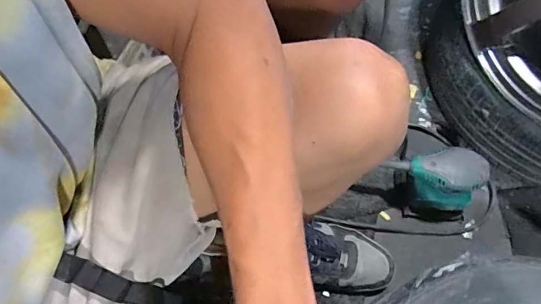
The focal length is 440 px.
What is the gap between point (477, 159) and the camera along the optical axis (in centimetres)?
67.6

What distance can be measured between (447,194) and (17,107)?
0.619 meters

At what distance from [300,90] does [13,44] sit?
0.170 metres

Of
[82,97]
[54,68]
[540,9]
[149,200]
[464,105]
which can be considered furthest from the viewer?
[464,105]

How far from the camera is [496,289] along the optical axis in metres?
0.558

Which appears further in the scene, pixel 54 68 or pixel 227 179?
pixel 227 179

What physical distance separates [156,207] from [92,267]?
0.077m

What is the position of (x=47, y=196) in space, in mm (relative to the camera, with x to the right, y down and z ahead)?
(-144, 29, 281)

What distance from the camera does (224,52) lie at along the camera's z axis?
0.914 feet

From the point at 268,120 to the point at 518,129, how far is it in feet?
1.790

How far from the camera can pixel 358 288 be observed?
68.0cm

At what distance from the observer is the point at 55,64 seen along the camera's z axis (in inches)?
9.63

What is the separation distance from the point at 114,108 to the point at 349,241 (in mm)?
446

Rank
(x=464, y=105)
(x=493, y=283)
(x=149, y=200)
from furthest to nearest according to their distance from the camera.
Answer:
(x=464, y=105)
(x=493, y=283)
(x=149, y=200)

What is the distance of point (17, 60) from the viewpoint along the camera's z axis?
22.3 centimetres

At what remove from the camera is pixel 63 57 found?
0.248m

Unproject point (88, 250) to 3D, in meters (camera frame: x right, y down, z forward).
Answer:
(-0.165, 0.089, 0.391)

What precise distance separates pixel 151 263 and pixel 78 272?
8.3 centimetres

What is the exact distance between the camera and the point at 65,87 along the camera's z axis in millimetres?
258

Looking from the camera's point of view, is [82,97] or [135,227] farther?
[135,227]

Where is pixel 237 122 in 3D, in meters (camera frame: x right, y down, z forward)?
(-0.021, -0.019, 0.278)

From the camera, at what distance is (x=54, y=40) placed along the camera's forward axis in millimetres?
238
